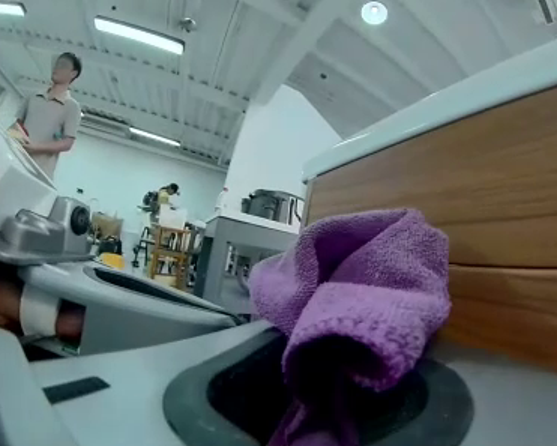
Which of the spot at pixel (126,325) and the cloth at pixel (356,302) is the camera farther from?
The spot at pixel (126,325)

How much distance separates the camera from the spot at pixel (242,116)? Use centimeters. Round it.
372 centimeters

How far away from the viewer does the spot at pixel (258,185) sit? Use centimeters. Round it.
334 centimeters

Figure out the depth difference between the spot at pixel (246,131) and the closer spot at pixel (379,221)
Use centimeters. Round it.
309 centimeters

